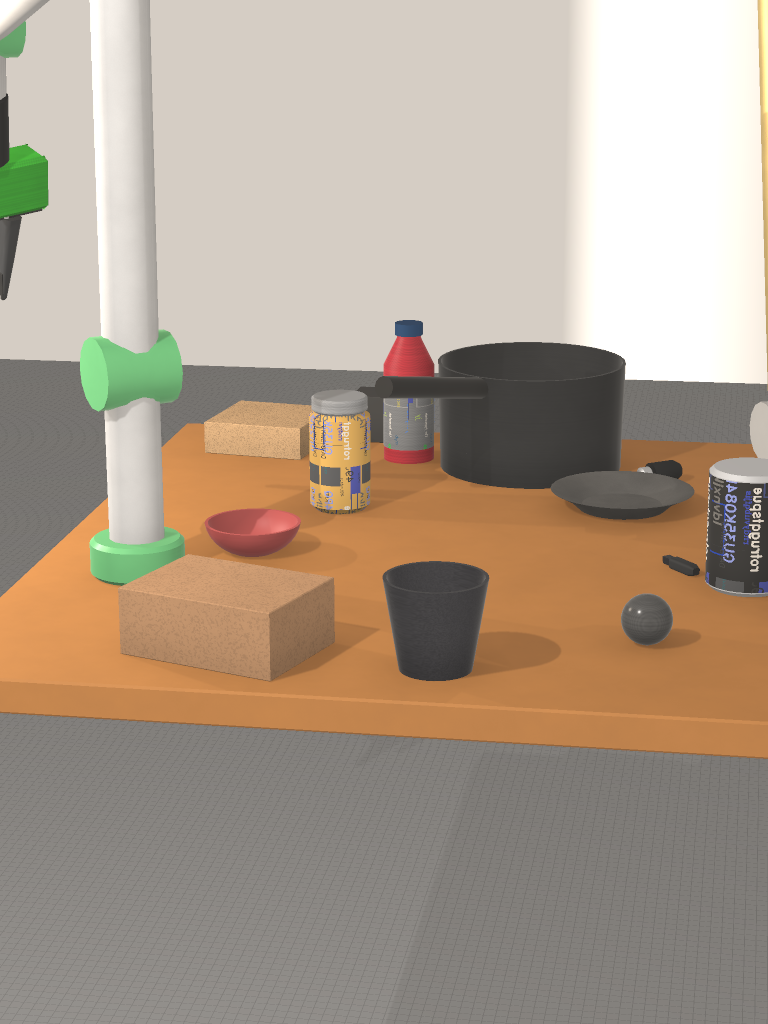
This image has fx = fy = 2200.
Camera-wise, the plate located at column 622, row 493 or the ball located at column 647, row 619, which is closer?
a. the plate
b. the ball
b

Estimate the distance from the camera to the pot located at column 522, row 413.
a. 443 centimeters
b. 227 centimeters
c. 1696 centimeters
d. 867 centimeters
b

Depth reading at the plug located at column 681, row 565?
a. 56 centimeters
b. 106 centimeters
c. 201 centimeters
c

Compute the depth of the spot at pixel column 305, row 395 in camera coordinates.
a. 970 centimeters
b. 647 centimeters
b

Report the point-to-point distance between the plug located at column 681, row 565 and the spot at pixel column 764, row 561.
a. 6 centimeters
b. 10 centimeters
b

